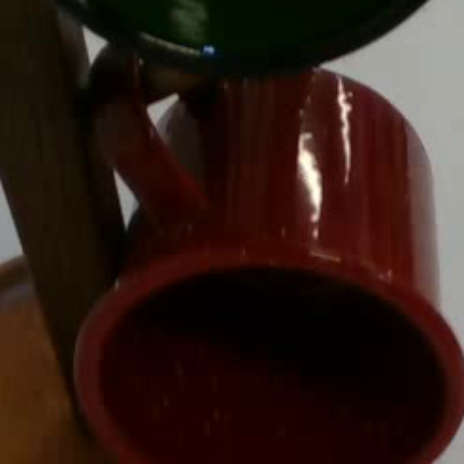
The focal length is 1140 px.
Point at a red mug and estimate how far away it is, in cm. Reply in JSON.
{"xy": [270, 363], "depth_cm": 35.5}
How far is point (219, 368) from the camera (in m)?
0.350
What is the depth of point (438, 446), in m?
0.302
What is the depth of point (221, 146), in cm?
29.0
